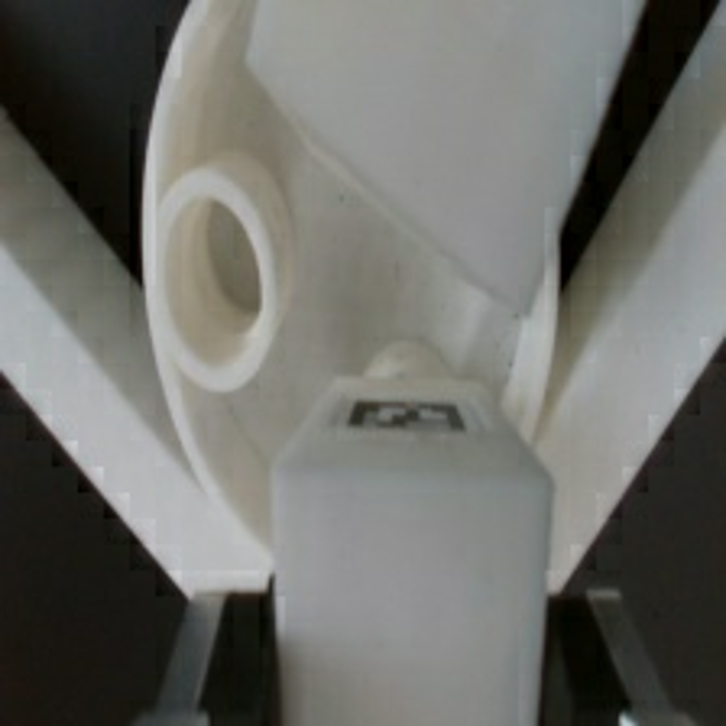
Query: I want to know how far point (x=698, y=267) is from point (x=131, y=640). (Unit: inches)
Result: roughly 7.7 in
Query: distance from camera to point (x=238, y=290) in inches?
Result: About 6.1 in from the camera.
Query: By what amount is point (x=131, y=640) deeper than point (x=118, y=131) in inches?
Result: by 1.6 in
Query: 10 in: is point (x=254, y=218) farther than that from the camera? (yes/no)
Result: no
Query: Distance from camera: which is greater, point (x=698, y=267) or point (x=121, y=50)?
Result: My answer is point (x=121, y=50).
